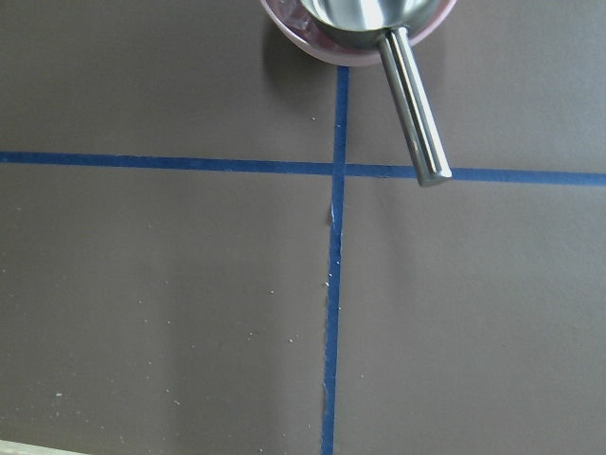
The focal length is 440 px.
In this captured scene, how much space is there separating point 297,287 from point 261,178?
9.7 cm

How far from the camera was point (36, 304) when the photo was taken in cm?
37.7

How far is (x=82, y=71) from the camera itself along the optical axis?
1.234ft

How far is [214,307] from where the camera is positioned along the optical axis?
0.370 meters

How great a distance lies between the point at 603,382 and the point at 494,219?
16.0 centimetres

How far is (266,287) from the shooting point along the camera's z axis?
1.209ft

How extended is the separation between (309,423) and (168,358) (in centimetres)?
13.1

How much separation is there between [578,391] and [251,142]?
34.0cm

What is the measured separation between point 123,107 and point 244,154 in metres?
0.113

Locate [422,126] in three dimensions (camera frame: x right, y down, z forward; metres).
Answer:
(0.069, -0.057, 0.253)

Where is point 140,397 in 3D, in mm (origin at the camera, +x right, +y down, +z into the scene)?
(-139, 147, 373)

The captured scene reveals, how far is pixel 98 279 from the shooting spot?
0.375m

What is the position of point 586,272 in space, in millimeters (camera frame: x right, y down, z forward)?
(233, 38, 358)

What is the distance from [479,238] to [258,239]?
183 mm

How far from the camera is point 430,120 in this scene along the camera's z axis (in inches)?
9.99

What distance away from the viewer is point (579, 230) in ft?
1.175

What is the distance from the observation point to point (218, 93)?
371 mm

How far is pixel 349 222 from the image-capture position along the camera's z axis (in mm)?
366
